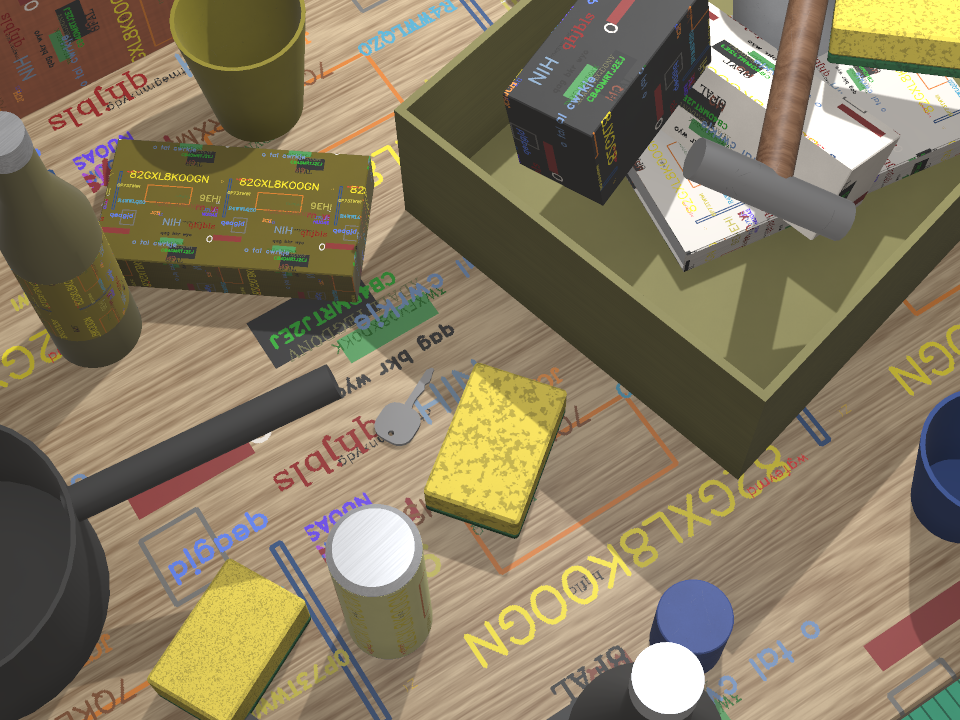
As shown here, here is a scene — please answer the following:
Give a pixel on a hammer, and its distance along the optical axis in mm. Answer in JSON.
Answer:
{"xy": [779, 140], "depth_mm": 960}

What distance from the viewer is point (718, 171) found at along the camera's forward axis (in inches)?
36.95

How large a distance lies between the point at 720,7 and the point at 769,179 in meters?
0.26

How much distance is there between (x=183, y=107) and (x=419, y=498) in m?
0.35

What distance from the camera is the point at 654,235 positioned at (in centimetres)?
107.5

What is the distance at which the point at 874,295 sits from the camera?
94.4 centimetres

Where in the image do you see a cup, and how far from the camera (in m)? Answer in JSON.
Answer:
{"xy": [246, 41], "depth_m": 1.117}

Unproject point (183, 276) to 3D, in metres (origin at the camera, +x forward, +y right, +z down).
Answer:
(1.047, -0.200, -0.056)

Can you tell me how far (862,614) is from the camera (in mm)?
957

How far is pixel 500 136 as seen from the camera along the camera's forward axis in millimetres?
1114

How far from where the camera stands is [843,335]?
951 millimetres

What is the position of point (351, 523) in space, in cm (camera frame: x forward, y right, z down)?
(84.6, -7.0, 8.9)

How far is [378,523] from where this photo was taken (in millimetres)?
846

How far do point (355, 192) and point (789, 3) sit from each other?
0.31 m

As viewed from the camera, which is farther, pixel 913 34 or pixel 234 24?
pixel 234 24

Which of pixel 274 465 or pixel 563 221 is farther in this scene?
pixel 563 221

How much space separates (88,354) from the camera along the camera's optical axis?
3.354ft

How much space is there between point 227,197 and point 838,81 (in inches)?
17.24

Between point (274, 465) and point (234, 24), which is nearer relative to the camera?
point (274, 465)
